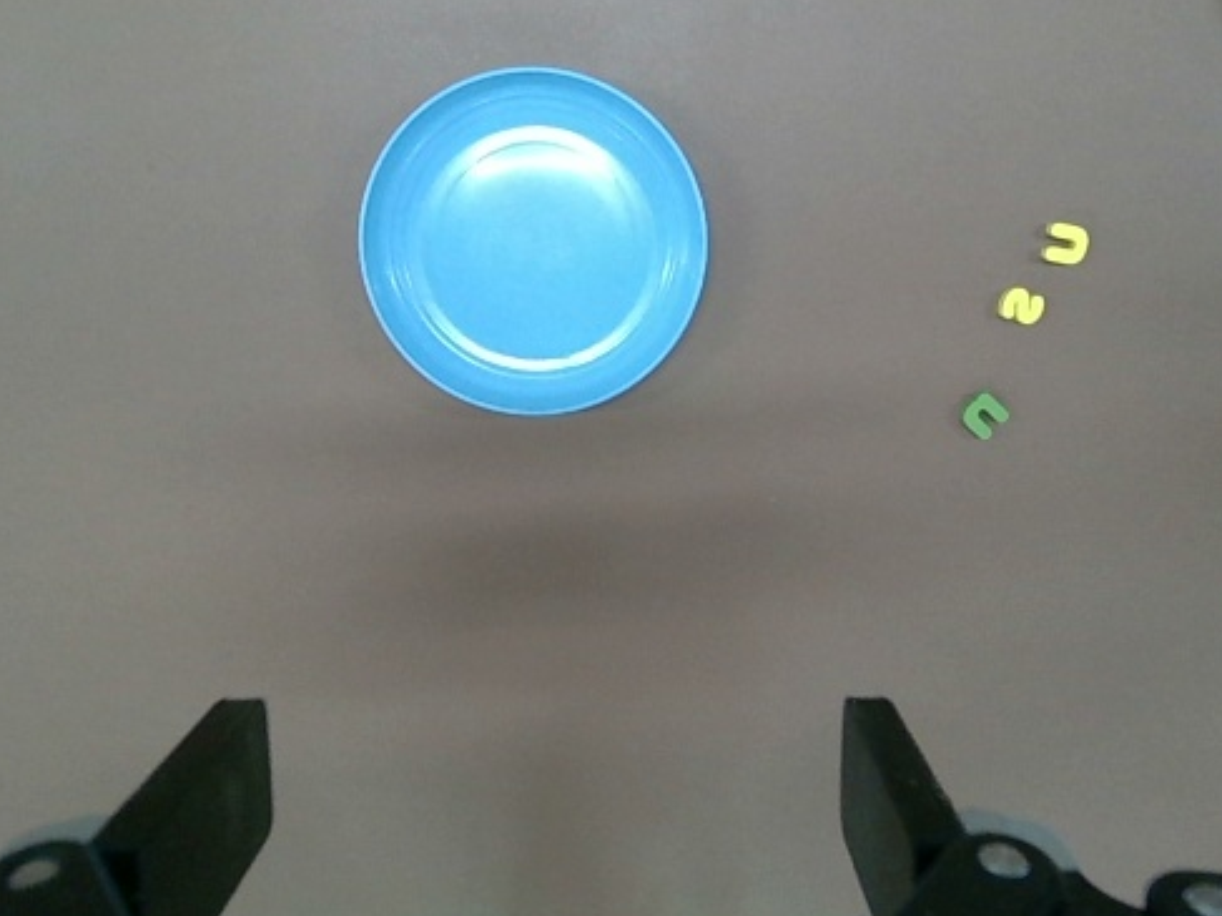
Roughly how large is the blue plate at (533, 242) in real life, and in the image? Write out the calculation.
Real size ≈ 19.8 cm
Opposite edges: (360, 242), (708, 242)
Size in pixels = 708 - 360 = 348 px
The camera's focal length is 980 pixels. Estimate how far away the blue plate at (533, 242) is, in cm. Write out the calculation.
Depth = focal length * real size / size in pixels = 980 * 19.8 / 348 = 55.8 cm
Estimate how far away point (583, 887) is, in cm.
64.8
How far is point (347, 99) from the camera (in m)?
0.557
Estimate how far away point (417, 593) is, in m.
0.609
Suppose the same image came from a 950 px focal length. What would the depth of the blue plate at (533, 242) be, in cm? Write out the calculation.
Depth = focal length * real size / size in pixels = 950 * 19.8 / 348 = 54.1 cm
